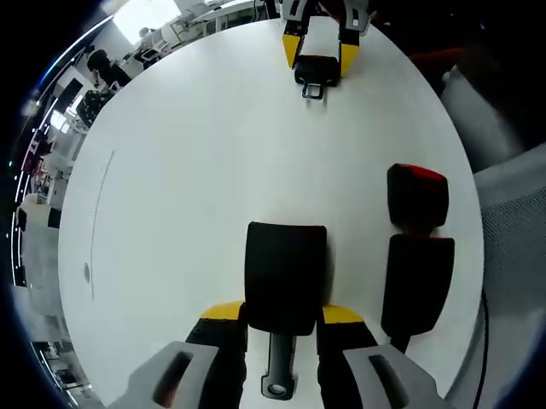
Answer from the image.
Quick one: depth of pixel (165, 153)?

7.2 in

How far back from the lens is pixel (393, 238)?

4.5 in

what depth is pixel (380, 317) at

4.5 in

